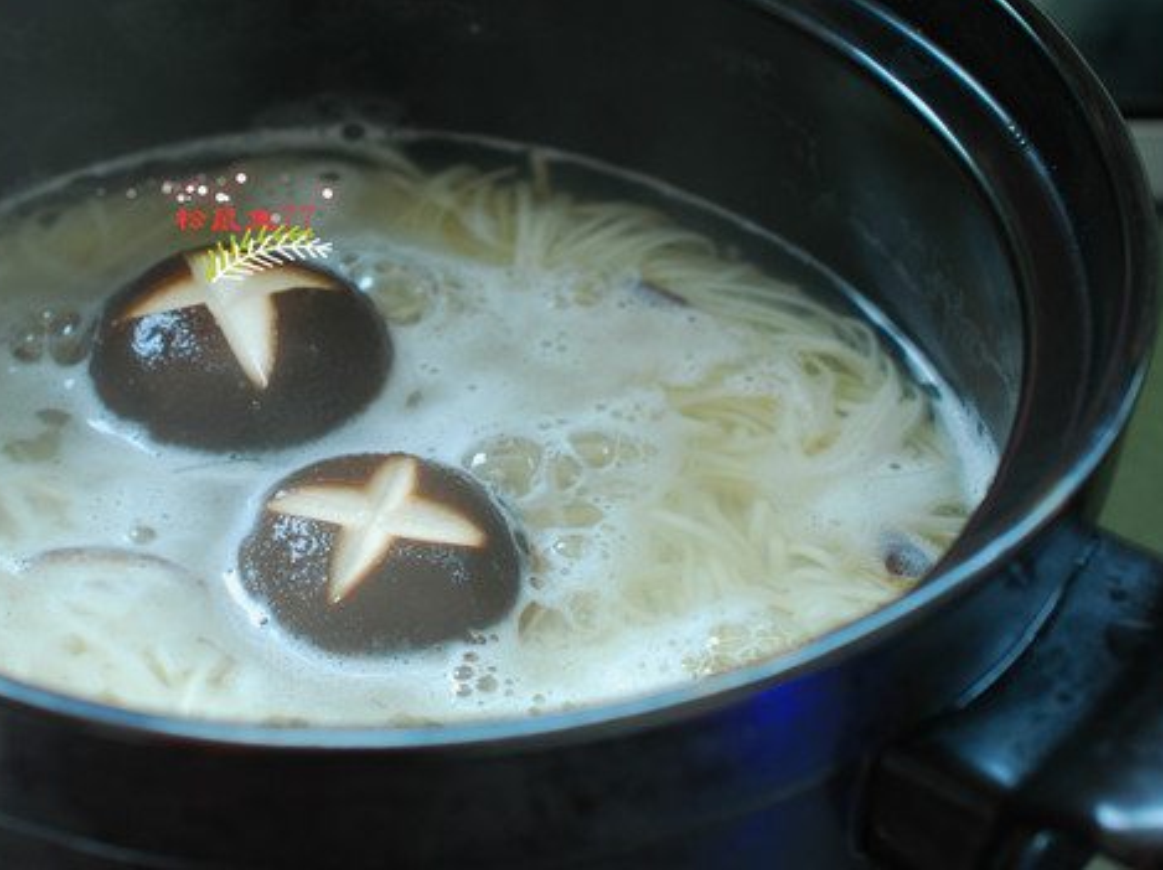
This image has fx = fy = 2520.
longest extent of the cross-shaped cut on mushroom @ x=378, y=519 ... 3.2 cm
approx. length of the mushroom with cross cut @ x=239, y=355 ... 4.7 cm
measured distance the mushroom with cross cut @ x=239, y=355 to the cross-shaped cut on mushroom @ x=378, y=519 ... 4.2 cm
